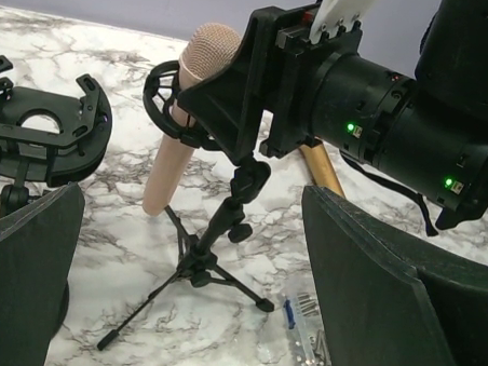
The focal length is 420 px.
The microphone at (171, 150) lies roughly 24.2 centimetres from the fingertips.
